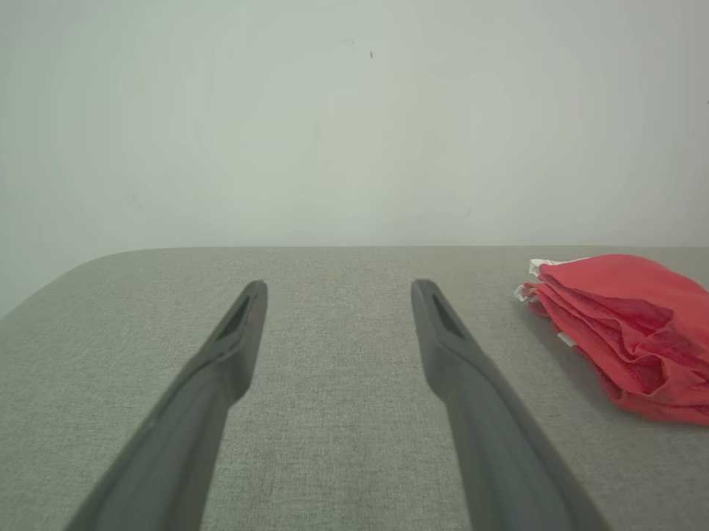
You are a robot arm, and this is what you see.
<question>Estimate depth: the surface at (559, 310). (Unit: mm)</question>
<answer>~287 mm.</answer>
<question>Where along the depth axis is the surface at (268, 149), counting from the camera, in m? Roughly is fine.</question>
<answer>~0.59 m.</answer>
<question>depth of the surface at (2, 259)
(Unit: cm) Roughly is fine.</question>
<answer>~64 cm.</answer>
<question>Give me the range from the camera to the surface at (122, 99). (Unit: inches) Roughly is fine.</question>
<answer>~22 in.</answer>
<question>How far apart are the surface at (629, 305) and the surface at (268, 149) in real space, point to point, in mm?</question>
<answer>~528 mm.</answer>
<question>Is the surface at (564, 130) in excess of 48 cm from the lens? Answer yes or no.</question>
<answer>Yes.</answer>
